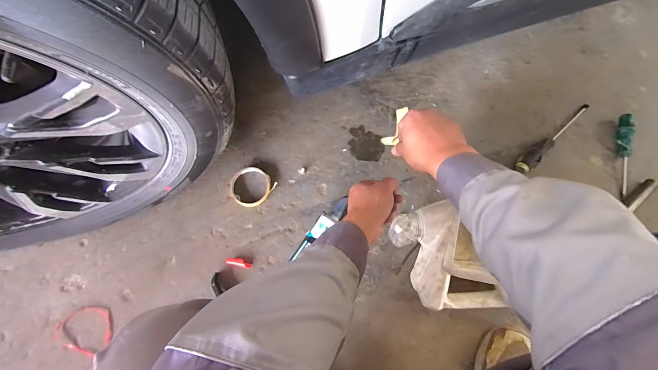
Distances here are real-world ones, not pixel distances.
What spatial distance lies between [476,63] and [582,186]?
1.835 ft

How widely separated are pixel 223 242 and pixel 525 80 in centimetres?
77.0

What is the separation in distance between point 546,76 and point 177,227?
0.901 m

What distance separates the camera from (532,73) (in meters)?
0.739

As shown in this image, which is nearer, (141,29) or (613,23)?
(141,29)

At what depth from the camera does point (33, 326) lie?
0.573m

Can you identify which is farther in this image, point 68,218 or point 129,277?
point 129,277

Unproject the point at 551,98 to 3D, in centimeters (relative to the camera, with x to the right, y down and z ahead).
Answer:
(52.5, -20.3, 73.6)

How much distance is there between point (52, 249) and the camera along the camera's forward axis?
1.957 feet

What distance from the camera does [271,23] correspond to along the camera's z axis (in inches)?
10.17

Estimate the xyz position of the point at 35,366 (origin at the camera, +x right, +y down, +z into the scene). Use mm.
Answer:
(-526, 326, 560)

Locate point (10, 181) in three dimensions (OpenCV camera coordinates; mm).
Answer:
(-443, -5, 434)

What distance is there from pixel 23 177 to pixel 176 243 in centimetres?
25.2

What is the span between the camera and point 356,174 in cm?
67.1

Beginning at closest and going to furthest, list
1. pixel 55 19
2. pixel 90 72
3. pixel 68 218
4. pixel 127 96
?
pixel 55 19 < pixel 90 72 < pixel 127 96 < pixel 68 218

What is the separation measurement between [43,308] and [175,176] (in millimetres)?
381

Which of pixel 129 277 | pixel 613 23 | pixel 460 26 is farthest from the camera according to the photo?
pixel 613 23

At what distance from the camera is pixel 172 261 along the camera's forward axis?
0.611 metres

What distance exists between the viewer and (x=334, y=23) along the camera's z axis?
30.1cm

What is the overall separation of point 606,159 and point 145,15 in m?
0.888

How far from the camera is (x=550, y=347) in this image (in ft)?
0.753

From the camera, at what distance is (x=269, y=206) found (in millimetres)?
648

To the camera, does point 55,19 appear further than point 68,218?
No
